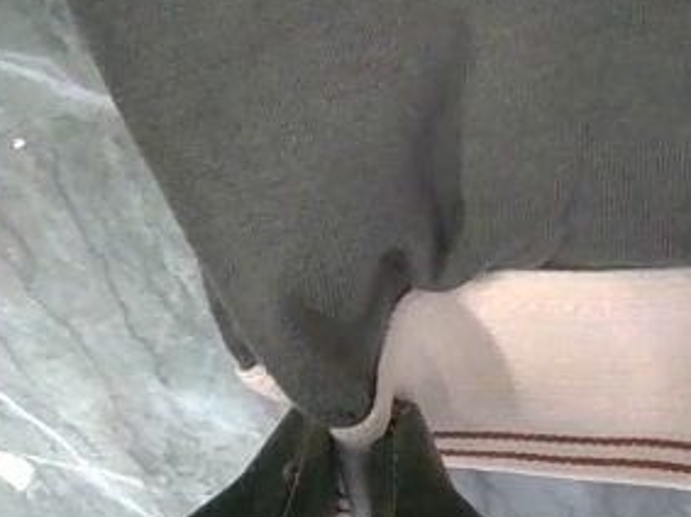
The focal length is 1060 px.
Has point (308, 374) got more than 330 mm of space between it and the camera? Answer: no
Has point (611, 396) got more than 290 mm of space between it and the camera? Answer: no
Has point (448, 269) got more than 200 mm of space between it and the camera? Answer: no
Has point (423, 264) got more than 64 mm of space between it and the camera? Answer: yes
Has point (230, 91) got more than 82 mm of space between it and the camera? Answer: yes
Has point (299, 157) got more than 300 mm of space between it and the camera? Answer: no
